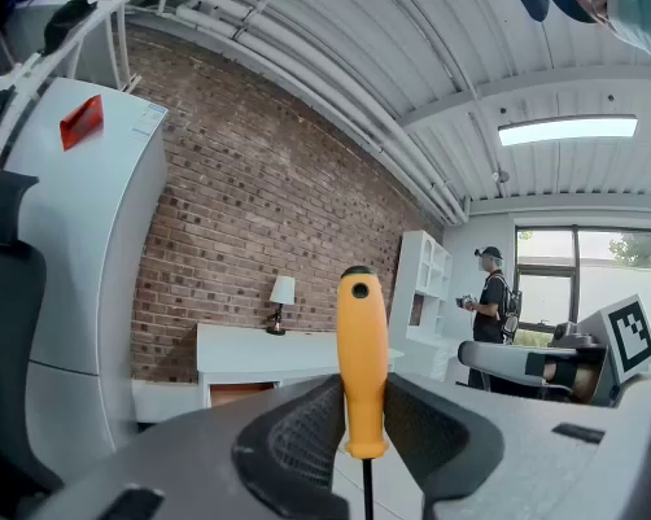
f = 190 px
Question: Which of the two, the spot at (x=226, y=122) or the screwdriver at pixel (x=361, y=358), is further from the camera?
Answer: The spot at (x=226, y=122).

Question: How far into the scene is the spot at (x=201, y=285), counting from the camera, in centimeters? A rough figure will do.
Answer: ~112 centimeters.

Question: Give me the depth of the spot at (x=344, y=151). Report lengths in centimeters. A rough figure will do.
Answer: ~178 centimeters.

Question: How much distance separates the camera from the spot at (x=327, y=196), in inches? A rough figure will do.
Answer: ~65 inches.

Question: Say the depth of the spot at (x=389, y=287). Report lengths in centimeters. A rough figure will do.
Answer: ~214 centimeters.

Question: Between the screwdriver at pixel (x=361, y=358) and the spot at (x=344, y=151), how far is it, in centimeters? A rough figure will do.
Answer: ~202 centimeters.

